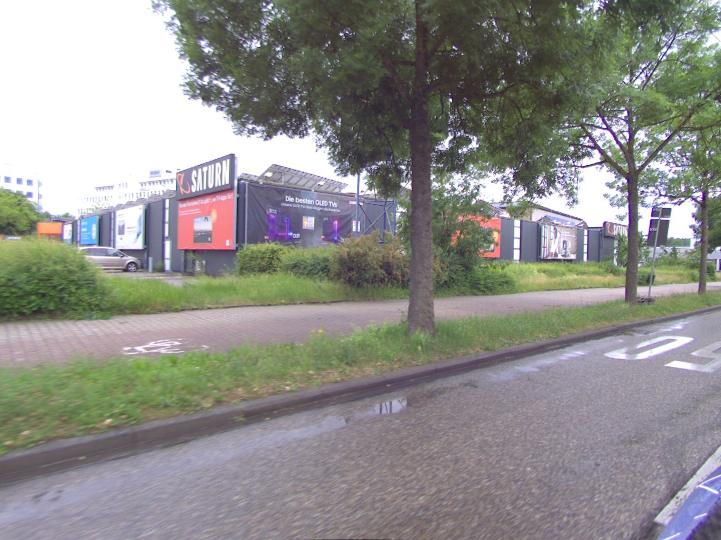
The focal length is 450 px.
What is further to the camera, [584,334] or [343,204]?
[343,204]

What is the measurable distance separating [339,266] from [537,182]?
6.82m

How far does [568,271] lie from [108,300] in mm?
27075

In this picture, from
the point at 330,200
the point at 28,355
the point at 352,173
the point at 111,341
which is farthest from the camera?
the point at 330,200

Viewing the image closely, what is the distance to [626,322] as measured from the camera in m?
11.5

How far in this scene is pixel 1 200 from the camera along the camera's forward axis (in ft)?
259

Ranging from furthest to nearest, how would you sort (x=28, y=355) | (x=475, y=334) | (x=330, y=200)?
(x=330, y=200), (x=475, y=334), (x=28, y=355)

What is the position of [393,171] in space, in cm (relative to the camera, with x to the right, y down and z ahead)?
(81, -239, 1124)

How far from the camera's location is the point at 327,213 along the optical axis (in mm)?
25288

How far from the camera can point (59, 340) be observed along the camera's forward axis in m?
6.90

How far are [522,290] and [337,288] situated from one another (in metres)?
10.6

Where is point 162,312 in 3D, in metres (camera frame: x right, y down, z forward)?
(-4.52, 0.93, 10.18)

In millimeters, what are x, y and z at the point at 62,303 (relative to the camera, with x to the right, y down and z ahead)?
(-6048, 648, 9006)

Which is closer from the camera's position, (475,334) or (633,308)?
(475,334)

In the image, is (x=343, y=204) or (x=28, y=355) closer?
(x=28, y=355)

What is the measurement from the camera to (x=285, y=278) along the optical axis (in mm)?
14718

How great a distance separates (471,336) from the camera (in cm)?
769

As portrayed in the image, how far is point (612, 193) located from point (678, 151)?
4733 mm

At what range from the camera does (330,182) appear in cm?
2979

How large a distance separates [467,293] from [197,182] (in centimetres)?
1592

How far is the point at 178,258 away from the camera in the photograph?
28.7 metres

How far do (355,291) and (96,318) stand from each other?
24.9 ft

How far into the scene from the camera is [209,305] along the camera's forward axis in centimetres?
1108
